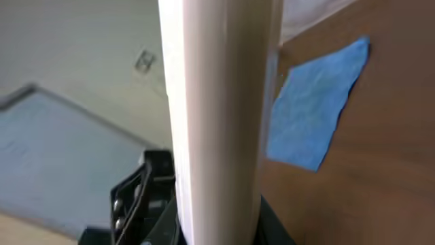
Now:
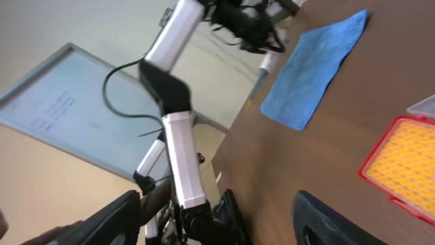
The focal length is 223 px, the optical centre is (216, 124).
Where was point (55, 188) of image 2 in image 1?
out of view
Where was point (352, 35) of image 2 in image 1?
[356, 62]
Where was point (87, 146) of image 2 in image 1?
[42, 203]
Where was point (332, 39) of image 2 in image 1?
[330, 69]
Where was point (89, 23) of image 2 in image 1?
[59, 65]
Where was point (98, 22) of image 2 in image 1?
[70, 63]
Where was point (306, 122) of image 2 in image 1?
[321, 158]
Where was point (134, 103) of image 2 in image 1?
[105, 149]
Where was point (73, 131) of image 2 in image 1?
[25, 185]
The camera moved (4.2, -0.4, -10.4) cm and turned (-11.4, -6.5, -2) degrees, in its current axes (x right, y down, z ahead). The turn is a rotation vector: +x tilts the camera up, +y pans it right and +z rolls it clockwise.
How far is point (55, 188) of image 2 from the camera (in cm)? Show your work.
Match in image 1: out of view, so can't triangulate
Depth by eye ≈ 122.9 cm
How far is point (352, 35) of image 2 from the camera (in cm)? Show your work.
Match in image 1: (356, 62)
Lens distortion: small
With the camera's turn undone = (356, 62) rotated by (11.4, 6.5, 2) degrees = (412, 9)
Parallax in x = 412 - 352 = 60 px
Pixels from centre = 412 - 216 = 196 px
Depth = (focal length * move right - pixels from centre * move ahead) / parallax = (223 * 4.2 - 196 * (-10.4)) / 60 = (936.6 - (-2038.4)) / 60 = 2975 / 60 = 49.6 cm
